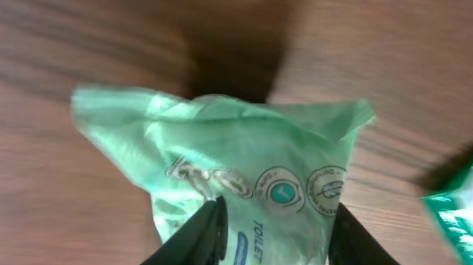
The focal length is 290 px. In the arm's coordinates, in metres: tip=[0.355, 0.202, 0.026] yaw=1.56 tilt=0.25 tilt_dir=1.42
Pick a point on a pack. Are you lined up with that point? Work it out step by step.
Pack: at (253, 158)
Spot straight below the gripper: (268, 217)
Error right in the picture ~ -0.002 m
Error up in the picture ~ 0.018 m
Picture right, in the arm's axes = (cos(yaw), sin(yaw)) = (cos(1.56), sin(1.56)) = (0.011, 1.000)
Picture up, in the arm's axes = (-sin(yaw), cos(yaw)) = (-1.000, 0.011)
Move = error right * picture right + error up * picture up = -0.002 * (0.011, 1.000) + 0.018 * (-1.000, 0.011) = (-0.018, -0.002) m
New position = tip + move = (0.355, 0.202) + (-0.018, -0.002) = (0.337, 0.200) m
Distance to move = sqrt((-0.018)**2 + (-0.002)**2) = 0.018 m
Lined up (within 0.02 m)? 0.018 < 0.02, so yes
